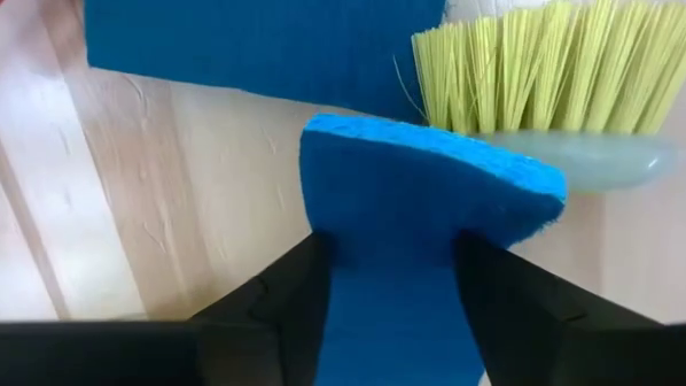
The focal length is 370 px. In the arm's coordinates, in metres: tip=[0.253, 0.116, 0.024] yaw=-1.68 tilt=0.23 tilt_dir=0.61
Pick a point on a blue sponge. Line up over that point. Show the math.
Blue sponge: pixel (433, 202)
Going straight down, the gripper lands at: (393, 243)
Offset right in the picture ≈ 0.009 m
Offset up in the picture ≈ 0.015 m
Picture right, in the arm's axes = (cos(yaw), sin(yaw)) = (cos(-1.68), sin(-1.68)) = (-0.109, -0.994)
Picture up, in the arm's axes = (-sin(yaw), cos(yaw)) = (0.994, -0.109)
Move = offset right × picture right + offset up × picture up = 0.009 × (-0.109, -0.994) + 0.015 × (0.994, -0.109) = (0.014, -0.011) m
Goal = tip + move = (0.253, 0.116) + (0.014, -0.011) = (0.267, 0.105) m
Length of the move = √(0.014² + (-0.011)²) = 0.018 m
Lined up to begin with (within 0.02 m)? 0.018 < 0.02, so yes
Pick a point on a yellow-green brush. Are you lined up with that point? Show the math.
Yellow-green brush: pixel (563, 69)
Going straight down, the gripper lands at: (393, 243)
Offset right in the picture ≈ 0.049 m
Offset up in the picture ≈ 0.051 m
Picture right, in the arm's axes = (cos(yaw), sin(yaw)) = (cos(-1.68), sin(-1.68)) = (-0.109, -0.994)
Picture up, in the arm's axes = (-sin(yaw), cos(yaw)) = (0.994, -0.109)
Move = offset right × picture right + offset up × picture up = 0.049 × (-0.109, -0.994) + 0.051 × (0.994, -0.109) = (0.045, -0.054) m
Goal = tip + move = (0.253, 0.116) + (0.045, -0.054) = (0.298, 0.062) m
Length of the move = √(0.045² + (-0.054)²) = 0.070 m
Lined up (within 0.02 m)? 0.070 ≥ 0.02, so no
